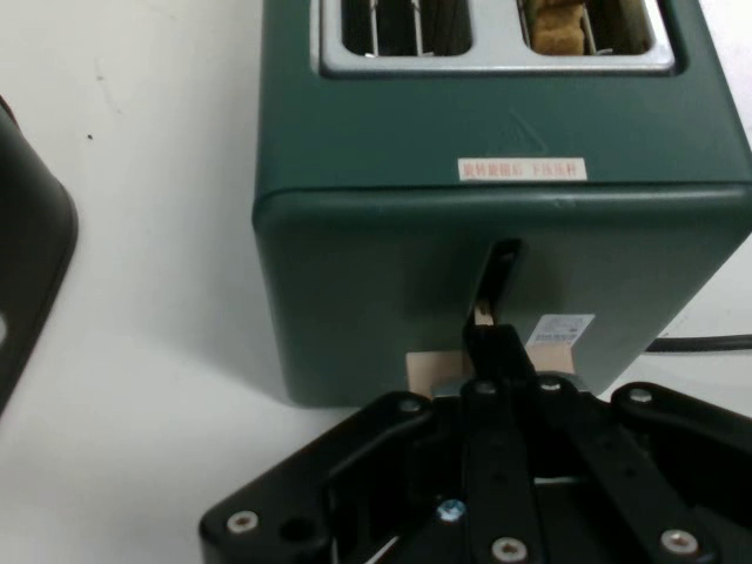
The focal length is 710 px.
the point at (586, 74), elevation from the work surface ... 15.9 cm.
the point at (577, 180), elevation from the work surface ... 16.0 cm.
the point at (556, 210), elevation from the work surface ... 15.6 cm.
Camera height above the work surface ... 29.6 cm.
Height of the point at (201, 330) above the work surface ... 0.0 cm.
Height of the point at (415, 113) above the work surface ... 16.0 cm.
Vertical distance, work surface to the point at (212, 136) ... 0.0 cm.
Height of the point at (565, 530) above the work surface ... 18.5 cm.
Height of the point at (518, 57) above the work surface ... 16.0 cm.
